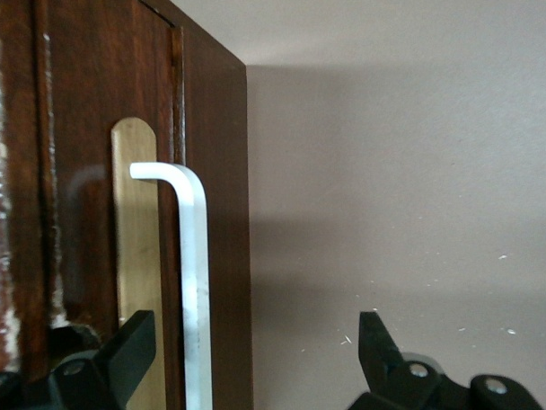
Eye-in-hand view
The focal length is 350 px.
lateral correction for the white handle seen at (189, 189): Left.
